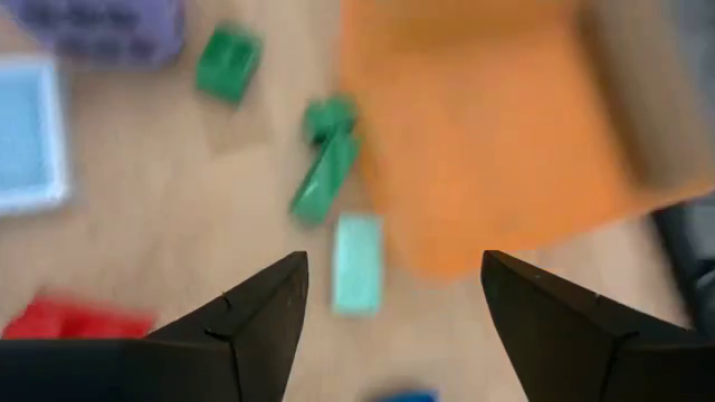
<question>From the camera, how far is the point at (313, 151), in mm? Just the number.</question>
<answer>269</answer>
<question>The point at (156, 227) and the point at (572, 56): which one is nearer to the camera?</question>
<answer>point at (156, 227)</answer>
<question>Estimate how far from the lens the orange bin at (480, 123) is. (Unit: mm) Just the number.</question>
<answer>304</answer>
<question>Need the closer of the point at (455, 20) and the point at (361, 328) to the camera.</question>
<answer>point at (361, 328)</answer>
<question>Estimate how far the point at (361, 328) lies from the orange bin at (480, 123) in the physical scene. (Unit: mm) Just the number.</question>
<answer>193</answer>
